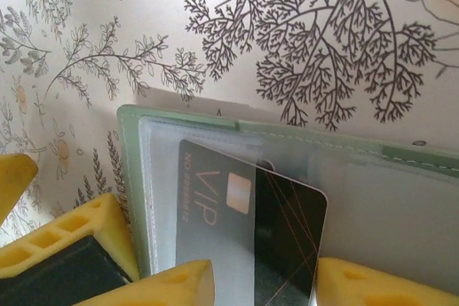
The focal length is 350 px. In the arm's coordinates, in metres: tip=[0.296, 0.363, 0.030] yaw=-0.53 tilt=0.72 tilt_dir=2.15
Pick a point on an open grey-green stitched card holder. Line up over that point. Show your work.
Open grey-green stitched card holder: at (437, 165)
Spot straight below the gripper: (290, 257)
Gap right in the picture ~ 0.037 m
Gap up in the picture ~ 0.031 m
Picture right, in the arm's axes = (cos(yaw), sin(yaw)) = (cos(-0.53), sin(-0.53)) = (0.863, -0.506)
Picture up, in the arm's axes = (-sin(yaw), cos(yaw)) = (0.506, 0.863)
Move = gap right * picture right + gap up * picture up = 0.037 * (0.863, -0.506) + 0.031 * (0.506, 0.863) = (0.048, 0.008) m
Goal = tip + move = (0.296, 0.363) + (0.048, 0.008) = (0.344, 0.371) m
Distance to move = sqrt(0.048**2 + 0.008**2) = 0.049 m
Lined up to begin with (within 0.02 m)? 0.049 >= 0.02, so no
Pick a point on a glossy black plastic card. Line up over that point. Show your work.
Glossy black plastic card: at (266, 230)
Spot straight below the gripper: (290, 257)
Gap right in the picture ~ -0.009 m
Gap up in the picture ~ 0.007 m
Picture right, in the arm's axes = (cos(yaw), sin(yaw)) = (cos(-0.53), sin(-0.53)) = (0.863, -0.506)
Picture up, in the arm's axes = (-sin(yaw), cos(yaw)) = (0.506, 0.863)
Move = gap right * picture right + gap up * picture up = -0.009 * (0.863, -0.506) + 0.007 * (0.506, 0.863) = (-0.004, 0.011) m
Goal = tip + move = (0.296, 0.363) + (-0.004, 0.011) = (0.292, 0.374) m
Distance to move = sqrt((-0.004)**2 + 0.011**2) = 0.012 m
Lined up to begin with (within 0.02 m)? 0.012 < 0.02, so yes
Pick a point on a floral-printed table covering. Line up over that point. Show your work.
Floral-printed table covering: at (266, 36)
Spot straight below the gripper: (290, 257)
Gap right in the picture ~ -0.009 m
Gap up in the picture ~ 0.064 m
Picture right, in the arm's axes = (cos(yaw), sin(yaw)) = (cos(-0.53), sin(-0.53)) = (0.863, -0.506)
Picture up, in the arm's axes = (-sin(yaw), cos(yaw)) = (0.506, 0.863)
Move = gap right * picture right + gap up * picture up = -0.009 * (0.863, -0.506) + 0.064 * (0.506, 0.863) = (0.025, 0.060) m
Goal = tip + move = (0.296, 0.363) + (0.025, 0.060) = (0.321, 0.423) m
Distance to move = sqrt(0.025**2 + 0.060**2) = 0.065 m
Lined up to begin with (within 0.02 m)? 0.065 >= 0.02, so no
